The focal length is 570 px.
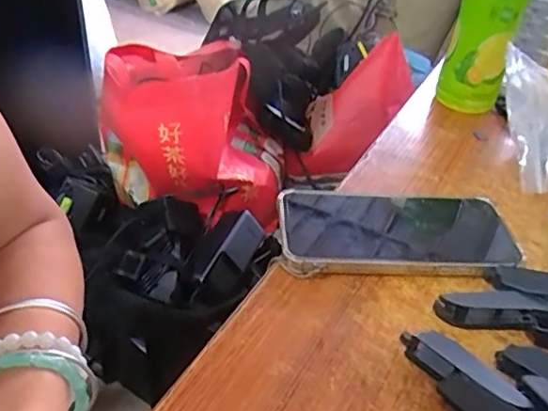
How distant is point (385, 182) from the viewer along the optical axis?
0.45 m

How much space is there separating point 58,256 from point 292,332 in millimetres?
144

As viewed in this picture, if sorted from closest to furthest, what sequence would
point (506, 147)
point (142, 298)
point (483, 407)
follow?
point (483, 407), point (506, 147), point (142, 298)

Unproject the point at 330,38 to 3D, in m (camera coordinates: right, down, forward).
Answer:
(0.104, -0.309, 1.053)

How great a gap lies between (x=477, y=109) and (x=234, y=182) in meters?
0.33

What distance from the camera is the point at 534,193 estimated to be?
0.46 metres

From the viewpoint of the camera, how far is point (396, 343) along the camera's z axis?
0.33 meters

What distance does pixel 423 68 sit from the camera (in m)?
1.13

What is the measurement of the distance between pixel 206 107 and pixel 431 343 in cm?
47.3

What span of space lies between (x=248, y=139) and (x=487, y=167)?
438 mm

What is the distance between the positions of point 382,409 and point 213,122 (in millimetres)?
479

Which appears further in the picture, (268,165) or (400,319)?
(268,165)

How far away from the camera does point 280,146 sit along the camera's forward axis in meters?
0.90

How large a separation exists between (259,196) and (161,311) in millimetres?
230

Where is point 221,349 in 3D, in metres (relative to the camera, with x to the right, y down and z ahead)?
(-0.030, 0.082, 0.322)

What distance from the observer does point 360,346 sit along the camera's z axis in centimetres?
33.2

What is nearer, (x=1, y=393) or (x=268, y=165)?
(x=1, y=393)

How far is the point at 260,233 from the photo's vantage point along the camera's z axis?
0.79 metres

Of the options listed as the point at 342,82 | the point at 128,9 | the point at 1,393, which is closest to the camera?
the point at 1,393

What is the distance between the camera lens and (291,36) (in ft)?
3.08

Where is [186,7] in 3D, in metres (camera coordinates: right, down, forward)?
(-0.369, -0.837, 2.408)

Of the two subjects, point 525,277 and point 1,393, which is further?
point 525,277

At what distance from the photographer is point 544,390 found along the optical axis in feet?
0.98
